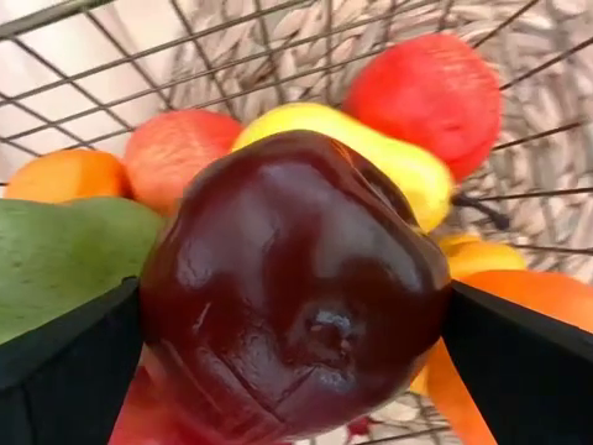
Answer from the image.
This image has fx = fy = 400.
Does the dark red apple near (293, 291) fall inside a 41 millimeters radius around the gripper's fingertips? Format: JSON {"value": true}
To place the dark red apple near (293, 291) at the yellow fruit near (386, 153), would a person move it down or up in the picture? Format: JSON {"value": "up"}
Looking at the image, are the gripper's fingertips to the left or to the right of the yellow fruit near (386, 153)? Format: JSON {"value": "left"}
If someone dragged the dark red apple near (293, 291) to the yellow fruit near (386, 153), would that drag bring the object closer to the camera or farther from it? Format: JSON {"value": "farther"}
